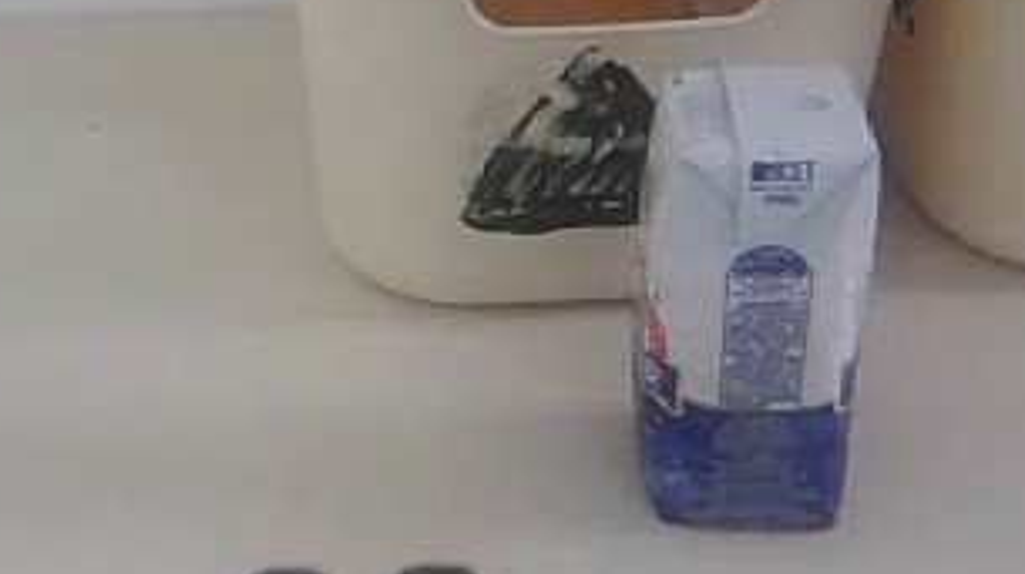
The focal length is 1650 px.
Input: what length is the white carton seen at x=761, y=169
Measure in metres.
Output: around 0.109 m
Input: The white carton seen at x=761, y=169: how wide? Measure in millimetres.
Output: I'd put it at 49 mm.
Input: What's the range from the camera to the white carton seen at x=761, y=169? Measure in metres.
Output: Approximately 0.346 m.
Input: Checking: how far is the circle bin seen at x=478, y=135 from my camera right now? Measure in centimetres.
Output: It's 44.7 cm away.
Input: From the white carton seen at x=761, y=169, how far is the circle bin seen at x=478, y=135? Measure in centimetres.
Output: About 11.5 cm apart.
